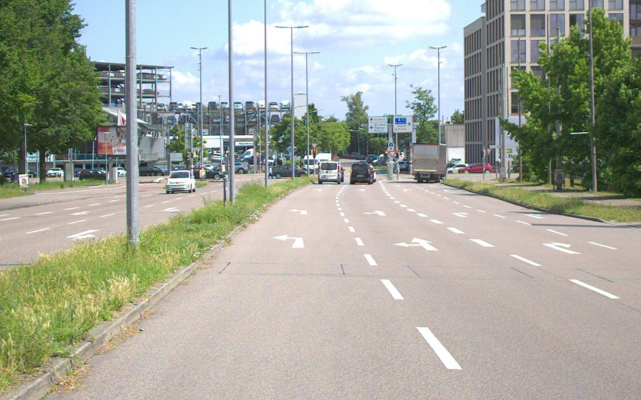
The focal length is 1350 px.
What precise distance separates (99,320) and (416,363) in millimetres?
2996

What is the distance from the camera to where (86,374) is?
9832 millimetres

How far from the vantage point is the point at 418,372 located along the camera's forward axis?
1032 cm

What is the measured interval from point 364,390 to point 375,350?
222 cm

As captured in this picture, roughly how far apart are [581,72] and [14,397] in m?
72.5

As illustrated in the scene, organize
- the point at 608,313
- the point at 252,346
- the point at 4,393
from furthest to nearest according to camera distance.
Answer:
the point at 608,313, the point at 252,346, the point at 4,393

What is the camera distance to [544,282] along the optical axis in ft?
64.1

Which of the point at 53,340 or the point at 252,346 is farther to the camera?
the point at 252,346

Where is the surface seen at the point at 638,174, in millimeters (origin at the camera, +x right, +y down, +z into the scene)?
(15330, -1212, 65404)

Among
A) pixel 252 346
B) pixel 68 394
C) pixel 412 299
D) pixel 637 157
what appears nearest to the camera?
pixel 68 394

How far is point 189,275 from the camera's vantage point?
61.4 feet

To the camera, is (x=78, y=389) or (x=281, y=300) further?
(x=281, y=300)

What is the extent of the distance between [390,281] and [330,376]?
9004mm

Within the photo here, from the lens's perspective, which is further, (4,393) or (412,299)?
(412,299)

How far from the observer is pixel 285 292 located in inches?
683

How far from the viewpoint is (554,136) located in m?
78.8

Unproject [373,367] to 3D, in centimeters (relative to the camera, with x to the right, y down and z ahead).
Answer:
(42, 132, 1070)

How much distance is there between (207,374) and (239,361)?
2.17 ft

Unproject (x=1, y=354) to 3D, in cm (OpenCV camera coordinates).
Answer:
(-203, 98, 863)

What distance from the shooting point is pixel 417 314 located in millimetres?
14842

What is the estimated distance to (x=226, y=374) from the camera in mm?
10064

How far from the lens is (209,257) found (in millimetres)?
21814

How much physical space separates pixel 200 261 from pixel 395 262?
4.29 meters
